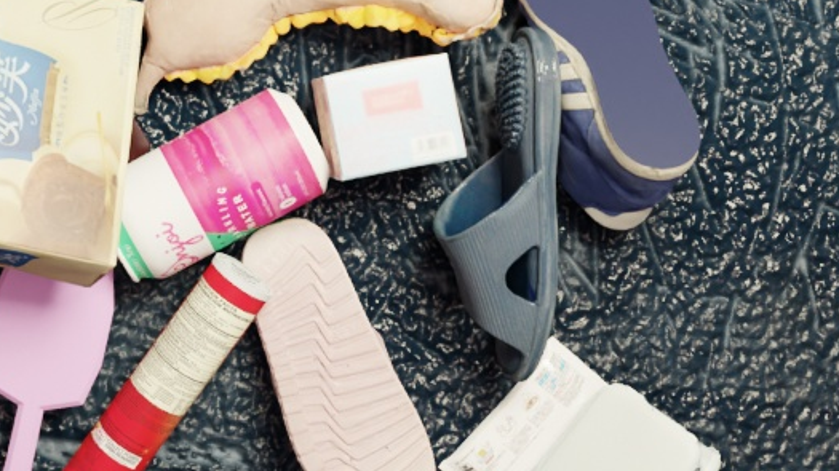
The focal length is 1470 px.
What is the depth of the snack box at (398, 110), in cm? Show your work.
Opposite edges: (319, 132), (458, 106)
True span across the view ≈ 10.5 cm
Span in pixels = sqrt((458 - 319)^2 + (132 - 106)^2) = 141 px
Distance from the camera = focal length * true span / span in pixels = 1470 * 10.5 / 141 = 109.5 cm
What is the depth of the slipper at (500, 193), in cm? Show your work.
Opposite edges: (516, 28), (512, 378)
True span across the view ≈ 25.7 cm
Span in pixels = sqrt((516 - 512)^2 + (378 - 28)^2) = 350 px
Distance from the camera = focal length * true span / span in pixels = 1470 * 25.7 / 350 = 107.9 cm
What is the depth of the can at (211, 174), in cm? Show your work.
Opposite edges: (119, 257), (322, 148)
True span across the view ≈ 17.1 cm
Span in pixels = sqrt((322 - 119)^2 + (257 - 148)^2) = 230 px
Distance from the camera = focal length * true span / span in pixels = 1470 * 17.1 / 230 = 109.3 cm
